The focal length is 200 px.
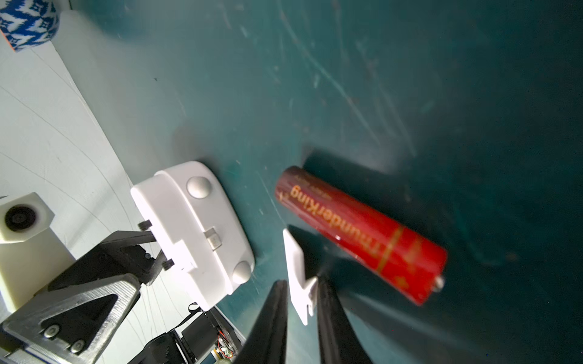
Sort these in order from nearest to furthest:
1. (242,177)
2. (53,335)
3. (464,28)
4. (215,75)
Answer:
(464,28)
(215,75)
(242,177)
(53,335)

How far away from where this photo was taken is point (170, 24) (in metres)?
0.10

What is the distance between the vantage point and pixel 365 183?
0.06m

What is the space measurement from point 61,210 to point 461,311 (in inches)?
29.43

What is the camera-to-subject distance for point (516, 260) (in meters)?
0.04

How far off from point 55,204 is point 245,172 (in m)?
0.67

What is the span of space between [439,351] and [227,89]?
0.396 feet

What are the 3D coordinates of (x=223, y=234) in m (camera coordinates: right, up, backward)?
(-0.044, -0.032, -0.127)

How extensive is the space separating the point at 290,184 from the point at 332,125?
2.2 cm

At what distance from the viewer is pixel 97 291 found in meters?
0.16

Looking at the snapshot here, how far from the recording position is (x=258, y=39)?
67 mm

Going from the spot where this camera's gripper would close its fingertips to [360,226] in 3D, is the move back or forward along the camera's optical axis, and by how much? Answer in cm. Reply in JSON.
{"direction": "back", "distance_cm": 4.0}

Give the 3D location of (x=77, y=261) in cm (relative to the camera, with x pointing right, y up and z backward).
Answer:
(-21.1, -7.5, -19.8)

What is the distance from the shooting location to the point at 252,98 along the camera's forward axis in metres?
0.08

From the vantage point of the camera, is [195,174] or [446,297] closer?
[446,297]

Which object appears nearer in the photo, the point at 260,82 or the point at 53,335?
the point at 260,82

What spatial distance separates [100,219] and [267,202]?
65.8 centimetres

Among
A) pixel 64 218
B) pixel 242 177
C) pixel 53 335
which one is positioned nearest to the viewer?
pixel 242 177

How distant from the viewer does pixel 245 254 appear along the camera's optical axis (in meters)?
0.14

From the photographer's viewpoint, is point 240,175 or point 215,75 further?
point 240,175

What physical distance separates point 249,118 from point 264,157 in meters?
0.02

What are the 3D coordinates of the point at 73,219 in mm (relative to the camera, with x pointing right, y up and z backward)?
(-543, -94, -501)

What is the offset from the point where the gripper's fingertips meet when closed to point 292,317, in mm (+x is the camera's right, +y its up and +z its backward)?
(-7, -40, -49)

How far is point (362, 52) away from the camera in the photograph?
0.05 meters

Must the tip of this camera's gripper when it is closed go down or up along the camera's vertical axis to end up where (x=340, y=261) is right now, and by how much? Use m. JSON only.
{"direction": "up", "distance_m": 0.020}

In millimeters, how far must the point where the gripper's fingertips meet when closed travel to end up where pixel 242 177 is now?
65

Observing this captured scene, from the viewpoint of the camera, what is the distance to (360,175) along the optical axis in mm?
63
